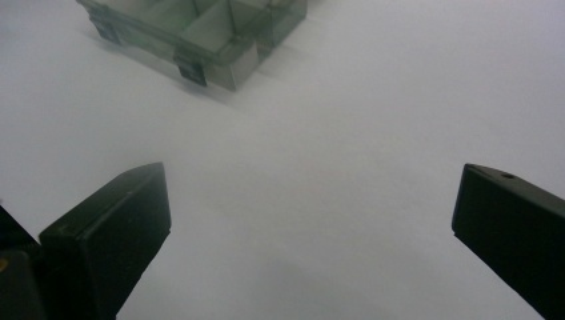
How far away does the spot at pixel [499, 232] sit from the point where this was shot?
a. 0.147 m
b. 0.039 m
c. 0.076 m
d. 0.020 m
c. 0.076 m
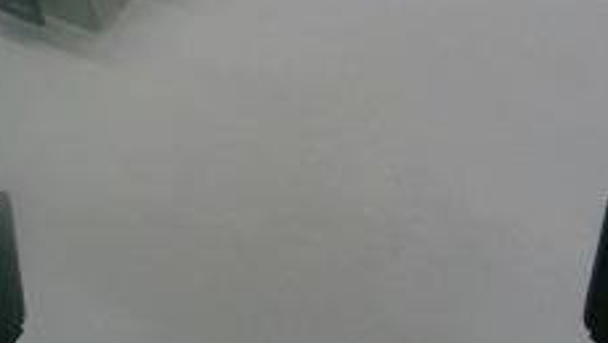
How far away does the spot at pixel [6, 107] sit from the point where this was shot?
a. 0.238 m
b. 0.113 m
a. 0.238 m
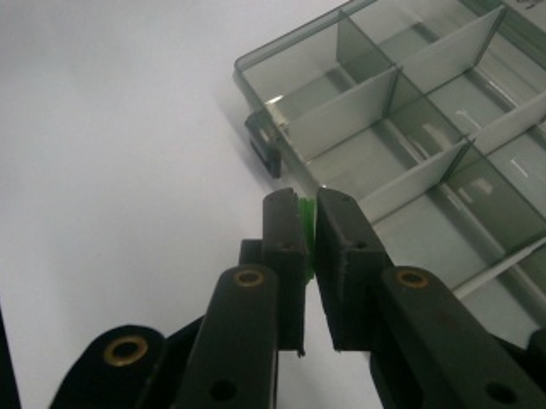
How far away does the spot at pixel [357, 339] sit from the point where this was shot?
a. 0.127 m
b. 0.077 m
b. 0.077 m
